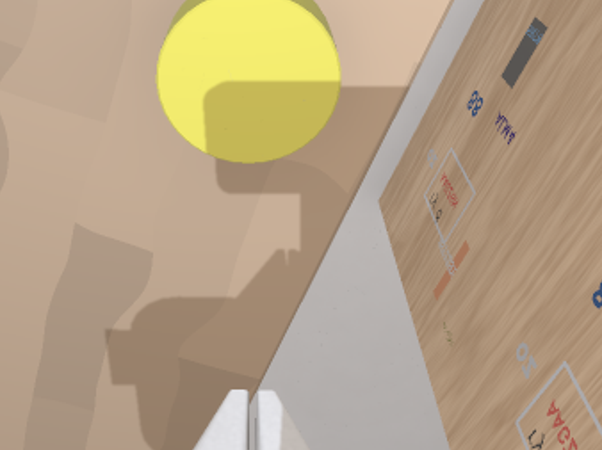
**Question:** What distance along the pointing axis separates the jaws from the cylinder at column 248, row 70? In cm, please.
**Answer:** Approx. 12 cm

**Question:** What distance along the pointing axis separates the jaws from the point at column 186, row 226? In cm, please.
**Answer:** Approx. 14 cm

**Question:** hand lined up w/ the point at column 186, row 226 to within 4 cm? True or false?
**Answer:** False

